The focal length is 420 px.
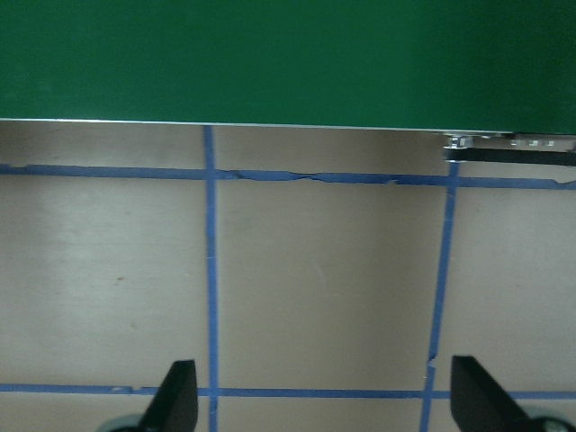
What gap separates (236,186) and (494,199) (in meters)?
0.261

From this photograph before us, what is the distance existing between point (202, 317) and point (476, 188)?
12.33 inches

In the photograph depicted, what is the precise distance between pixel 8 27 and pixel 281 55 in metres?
0.202

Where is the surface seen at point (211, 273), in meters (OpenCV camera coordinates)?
(-0.084, 0.060, 0.432)

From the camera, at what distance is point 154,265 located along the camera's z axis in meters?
0.428

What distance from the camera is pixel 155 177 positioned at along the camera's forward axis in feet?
1.336

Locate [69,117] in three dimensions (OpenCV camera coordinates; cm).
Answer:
(-17.0, -7.5, 31.9)

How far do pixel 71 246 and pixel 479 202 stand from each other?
0.416 m

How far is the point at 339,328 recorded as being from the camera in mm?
450

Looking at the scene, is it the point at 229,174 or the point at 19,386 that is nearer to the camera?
the point at 229,174

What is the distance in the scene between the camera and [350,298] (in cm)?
44.2

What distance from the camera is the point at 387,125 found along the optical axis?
32.9 cm

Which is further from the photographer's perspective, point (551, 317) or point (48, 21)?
point (551, 317)

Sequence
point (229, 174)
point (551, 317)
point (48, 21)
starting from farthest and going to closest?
1. point (551, 317)
2. point (229, 174)
3. point (48, 21)

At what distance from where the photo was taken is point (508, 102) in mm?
331

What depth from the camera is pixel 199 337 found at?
0.448 meters

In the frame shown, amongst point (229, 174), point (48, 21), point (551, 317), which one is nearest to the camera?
point (48, 21)

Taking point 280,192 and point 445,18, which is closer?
point 445,18

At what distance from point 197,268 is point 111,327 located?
4.53 inches

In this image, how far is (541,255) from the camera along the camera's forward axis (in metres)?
0.437

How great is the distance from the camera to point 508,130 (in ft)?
1.097

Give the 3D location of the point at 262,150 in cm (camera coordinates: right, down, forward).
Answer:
(-2.8, -6.3, 40.4)

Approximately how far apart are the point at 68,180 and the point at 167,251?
0.117m
